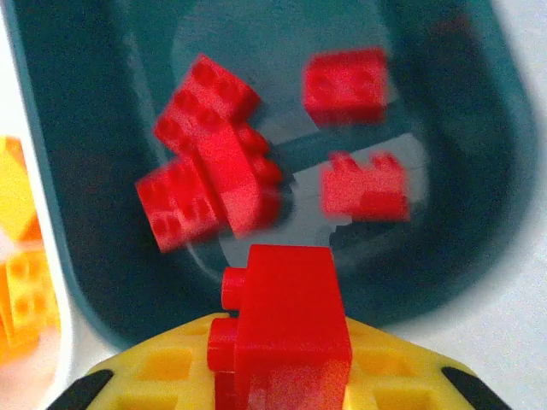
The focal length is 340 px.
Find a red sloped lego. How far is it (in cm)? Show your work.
Pixel: (344, 83)
Edge pixels: (303, 86), (385, 86)
Size in pixels = 385 - 303 = 82 px
Real size ≈ 3.4 cm
Distance from the camera = focal length * real size / size in pixels = 340 * 3.4 / 82 = 14.1 cm
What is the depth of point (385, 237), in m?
0.15
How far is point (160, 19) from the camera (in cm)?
19.9
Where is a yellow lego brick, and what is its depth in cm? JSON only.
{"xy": [20, 224], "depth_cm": 16.1}
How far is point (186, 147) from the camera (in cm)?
16.4
